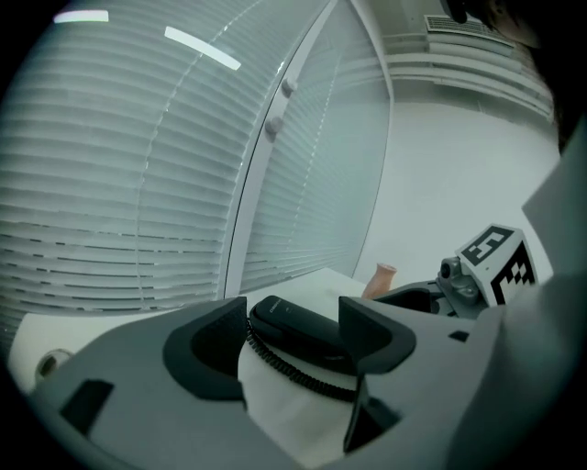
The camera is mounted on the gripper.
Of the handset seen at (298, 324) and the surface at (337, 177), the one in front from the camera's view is the handset seen at (298, 324).
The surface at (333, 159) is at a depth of 43.5 cm.
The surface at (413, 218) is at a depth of 90.4 cm.
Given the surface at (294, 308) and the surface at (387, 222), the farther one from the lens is the surface at (387, 222).
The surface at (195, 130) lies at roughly 15.3 cm from the camera.
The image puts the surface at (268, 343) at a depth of 15.0 cm.
